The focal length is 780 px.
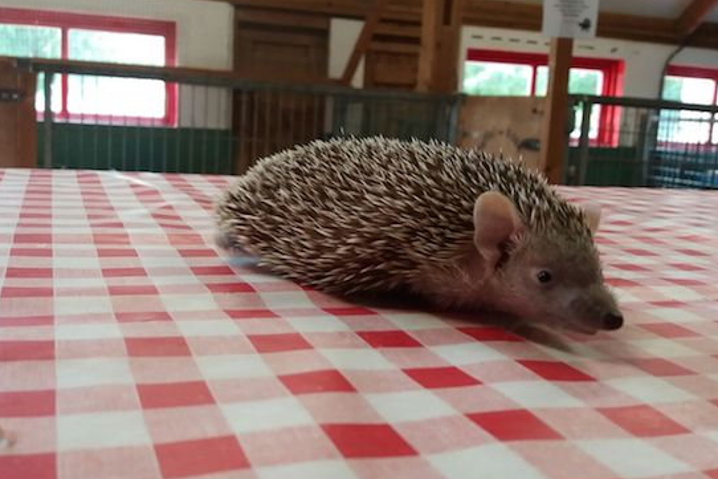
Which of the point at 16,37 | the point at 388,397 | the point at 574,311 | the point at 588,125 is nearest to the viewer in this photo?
the point at 388,397

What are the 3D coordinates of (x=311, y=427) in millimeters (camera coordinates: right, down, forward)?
(-30, 120, 496)

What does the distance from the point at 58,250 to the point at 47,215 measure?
0.30 metres

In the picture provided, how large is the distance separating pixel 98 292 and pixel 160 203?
28.9 inches

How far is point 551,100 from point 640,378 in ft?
7.74

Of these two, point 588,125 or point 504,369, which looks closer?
point 504,369

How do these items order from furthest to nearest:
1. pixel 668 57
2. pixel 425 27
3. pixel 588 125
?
pixel 668 57 > pixel 425 27 > pixel 588 125

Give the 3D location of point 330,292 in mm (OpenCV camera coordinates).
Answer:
(-32, 59, 870)

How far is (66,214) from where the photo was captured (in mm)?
1322

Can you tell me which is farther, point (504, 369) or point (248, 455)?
point (504, 369)

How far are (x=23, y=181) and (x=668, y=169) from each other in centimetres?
393

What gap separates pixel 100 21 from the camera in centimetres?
577

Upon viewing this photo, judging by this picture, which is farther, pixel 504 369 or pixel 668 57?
pixel 668 57

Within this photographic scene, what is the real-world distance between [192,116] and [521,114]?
226 cm

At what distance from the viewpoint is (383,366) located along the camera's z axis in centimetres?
63

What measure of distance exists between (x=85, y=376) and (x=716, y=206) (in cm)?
184

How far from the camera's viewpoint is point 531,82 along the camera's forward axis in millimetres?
7177

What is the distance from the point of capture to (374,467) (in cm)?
45

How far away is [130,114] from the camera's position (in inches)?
224

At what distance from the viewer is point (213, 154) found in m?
5.86

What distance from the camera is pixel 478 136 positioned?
4760 millimetres

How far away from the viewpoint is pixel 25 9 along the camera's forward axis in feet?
18.4

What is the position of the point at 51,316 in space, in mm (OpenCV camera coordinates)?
(-280, 70, 711)
